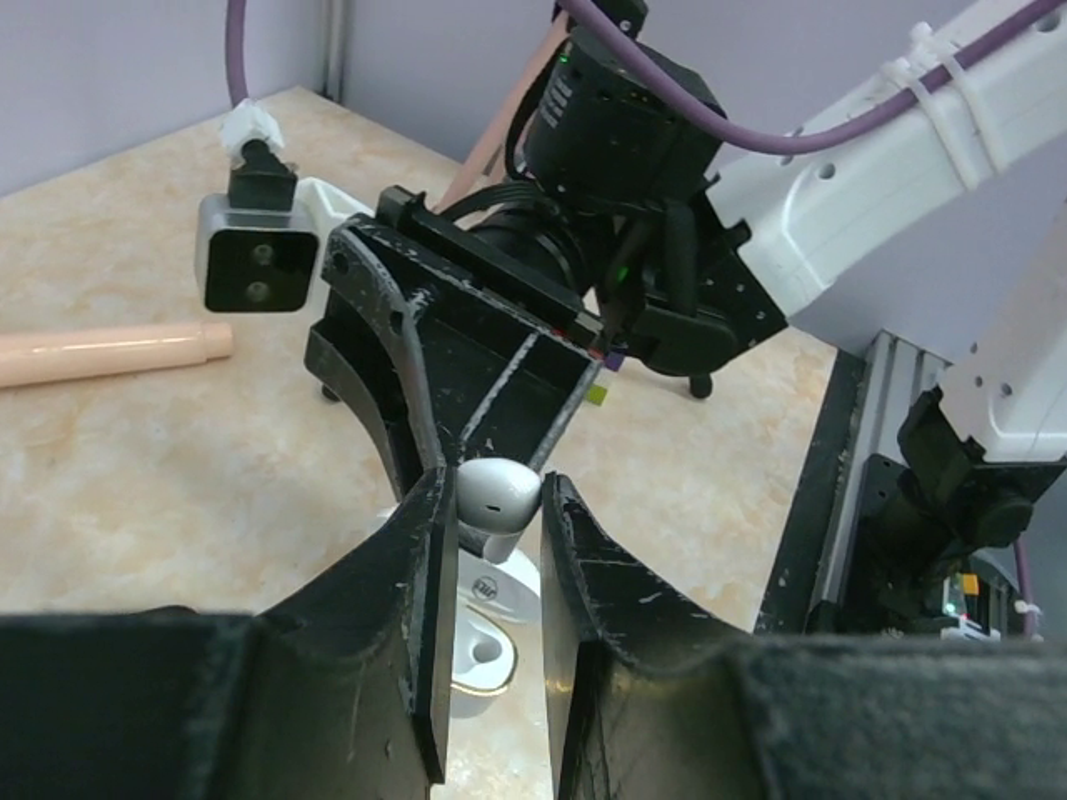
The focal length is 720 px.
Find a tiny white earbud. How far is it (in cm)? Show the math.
Pixel: (500, 487)
Edge pixels: (495, 533), (501, 458)
Span in pixels = sqrt((501 - 495)^2 + (533 - 458)^2) = 75 px
Actual span ≈ 1.5 cm
Depth = focal length * actual span / span in pixels = 720 * 1.5 / 75 = 14.4 cm
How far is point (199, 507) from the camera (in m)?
0.455
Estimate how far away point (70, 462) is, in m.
0.457
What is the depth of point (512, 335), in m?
0.237
